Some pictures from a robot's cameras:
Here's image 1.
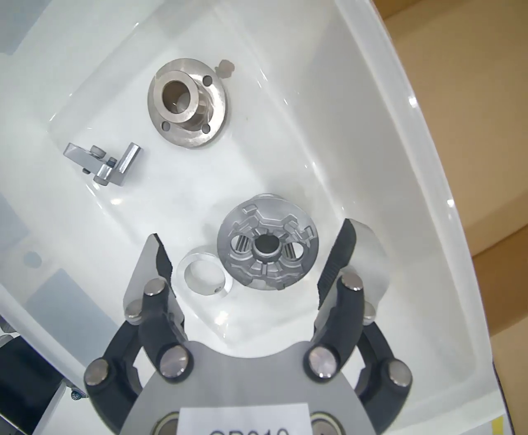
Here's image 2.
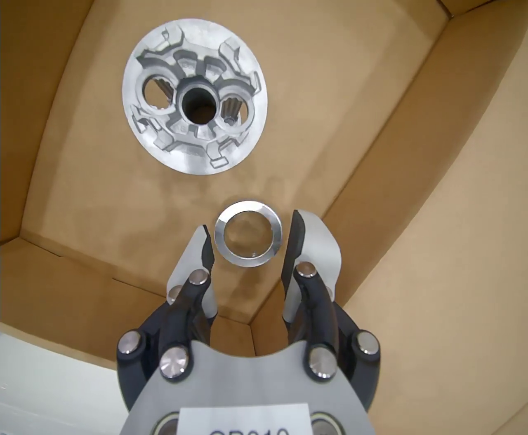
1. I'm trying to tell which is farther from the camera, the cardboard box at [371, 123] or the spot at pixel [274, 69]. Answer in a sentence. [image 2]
The cardboard box at [371, 123], it's more distant.
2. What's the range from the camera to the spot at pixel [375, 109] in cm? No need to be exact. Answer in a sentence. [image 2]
It's about 15 centimeters away.
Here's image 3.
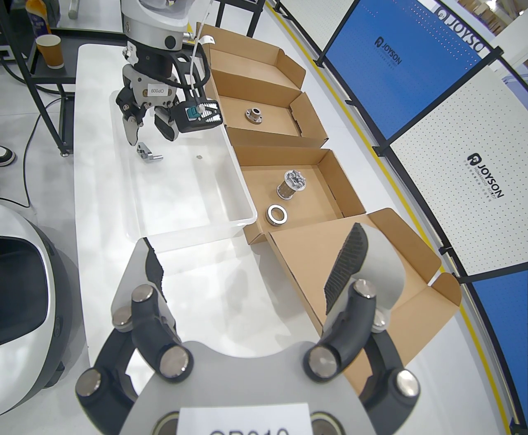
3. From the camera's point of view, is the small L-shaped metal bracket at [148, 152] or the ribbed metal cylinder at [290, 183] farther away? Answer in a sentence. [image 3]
The ribbed metal cylinder is more distant.
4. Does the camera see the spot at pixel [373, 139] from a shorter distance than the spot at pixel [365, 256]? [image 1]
No.
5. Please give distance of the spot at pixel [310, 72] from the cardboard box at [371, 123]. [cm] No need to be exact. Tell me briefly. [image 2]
6 centimeters
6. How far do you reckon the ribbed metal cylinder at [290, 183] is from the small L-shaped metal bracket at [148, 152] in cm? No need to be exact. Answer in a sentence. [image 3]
That's roughly 32 centimeters.
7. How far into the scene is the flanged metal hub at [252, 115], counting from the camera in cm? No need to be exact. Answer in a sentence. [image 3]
It's roughly 59 centimeters from the lens.
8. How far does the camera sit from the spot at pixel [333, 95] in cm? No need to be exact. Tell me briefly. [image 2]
Maybe 14 centimeters.
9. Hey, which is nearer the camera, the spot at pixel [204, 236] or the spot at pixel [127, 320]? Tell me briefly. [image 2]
Going with the spot at pixel [204, 236].
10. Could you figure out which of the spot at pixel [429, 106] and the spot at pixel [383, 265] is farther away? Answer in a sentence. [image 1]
The more distant is the spot at pixel [429, 106].
